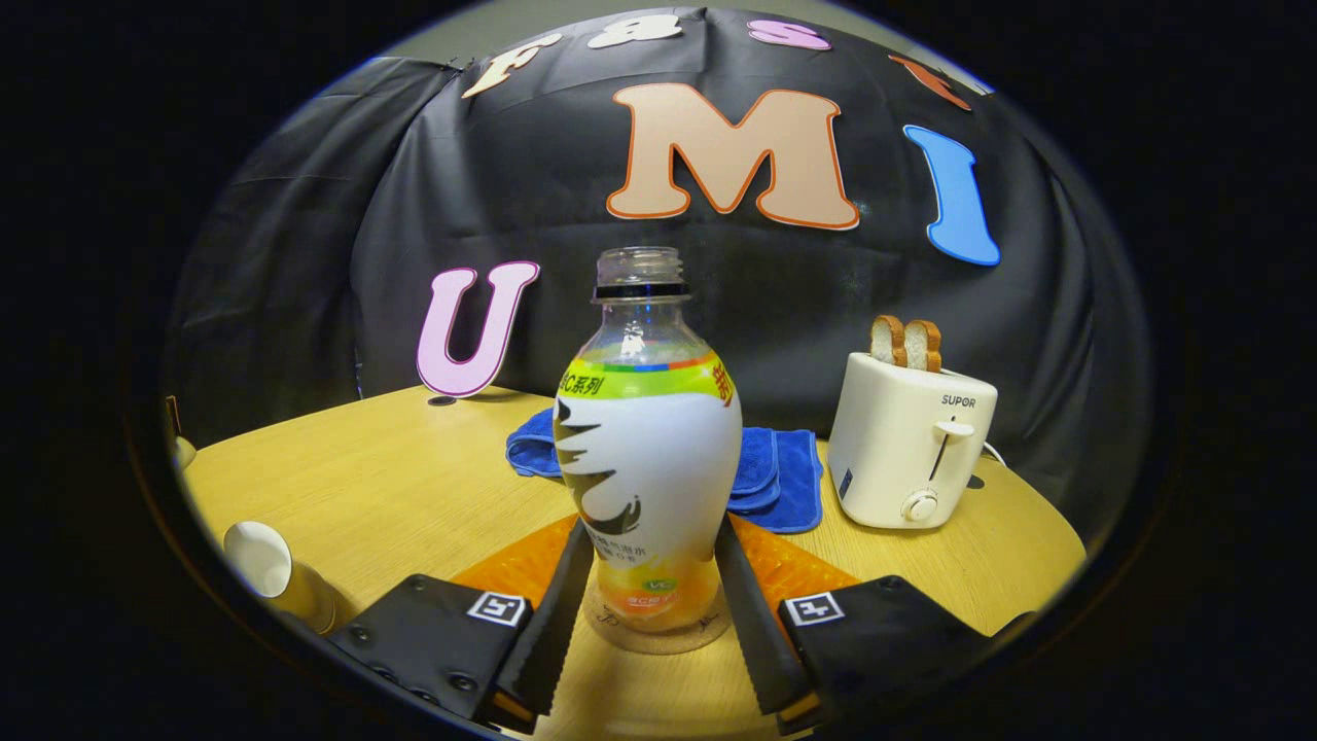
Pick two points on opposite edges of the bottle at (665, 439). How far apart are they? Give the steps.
True span ≈ 5.4 cm
Edges: (555, 439), (740, 439)
Span in pixels = 740 - 555 = 185 px
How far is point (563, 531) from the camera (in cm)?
11.7
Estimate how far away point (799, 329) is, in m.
0.365
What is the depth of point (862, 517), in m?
0.196
